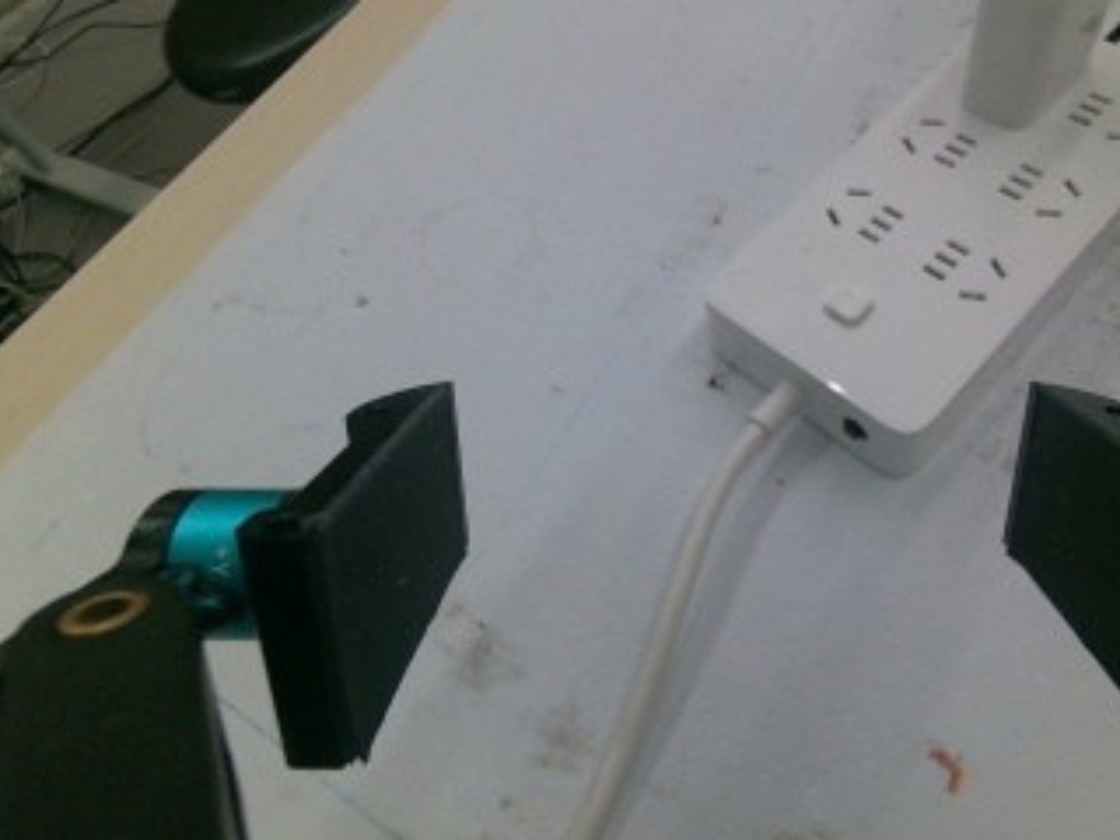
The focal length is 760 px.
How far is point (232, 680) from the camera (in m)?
0.242
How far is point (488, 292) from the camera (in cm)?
30.7
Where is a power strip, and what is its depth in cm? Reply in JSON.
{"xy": [887, 295], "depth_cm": 23.9}
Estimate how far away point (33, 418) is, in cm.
32.6
